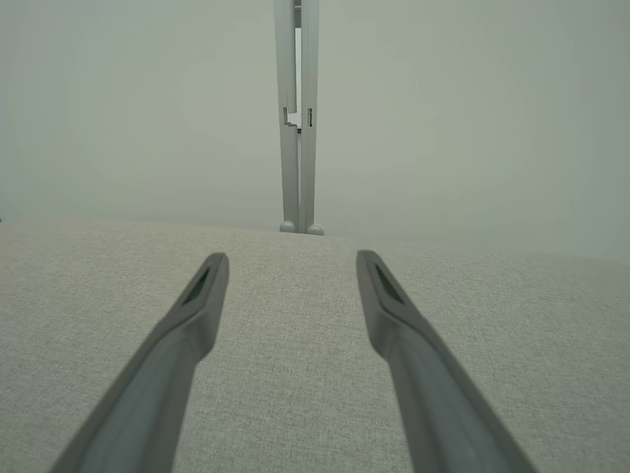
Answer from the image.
far object the surface at column 375, row 385 vs the surface at column 95, row 106:
The surface at column 95, row 106
nearest to cam (the surface at column 177, row 231|the surface at column 597, row 165):
The surface at column 177, row 231
range to the surface at column 561, row 382:
26.1 cm
farther from viewpoint the surface at column 304, row 64 vs the surface at column 595, row 339:
The surface at column 304, row 64
distance from the surface at column 304, row 64 to the surface at column 375, row 385:
58.5 cm
